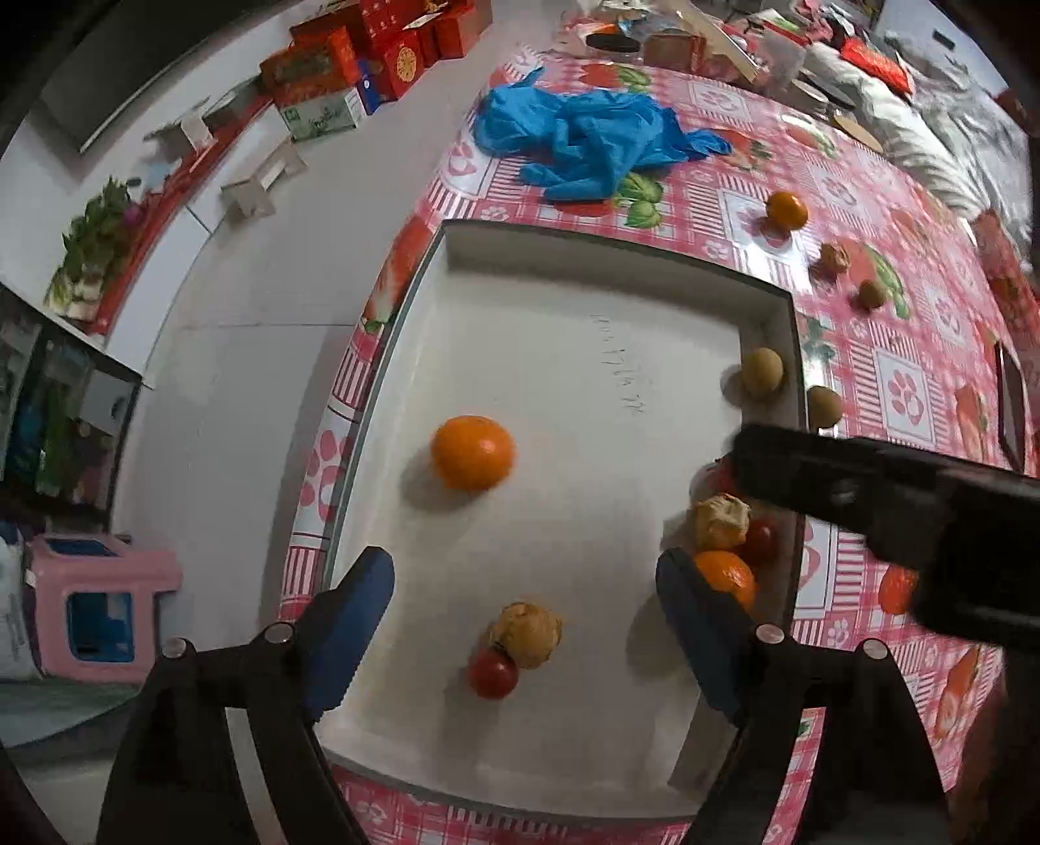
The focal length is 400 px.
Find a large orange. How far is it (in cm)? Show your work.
Location: (471, 450)
Endpoints: (431, 453), (513, 453)
Apparent size = 513 - 431 = 82 px
Real size ≈ 3.6 cm
Distance = focal length · real size / apparent size = 400 · 3.6 / 82 = 17.6 cm
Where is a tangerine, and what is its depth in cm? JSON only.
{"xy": [785, 209], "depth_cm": 21.9}
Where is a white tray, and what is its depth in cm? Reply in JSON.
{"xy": [601, 350], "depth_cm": 21.0}
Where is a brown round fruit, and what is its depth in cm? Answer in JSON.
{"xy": [825, 403], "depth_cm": 18.1}
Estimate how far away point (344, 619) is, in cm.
8.0
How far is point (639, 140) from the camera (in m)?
0.221
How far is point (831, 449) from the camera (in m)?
0.068
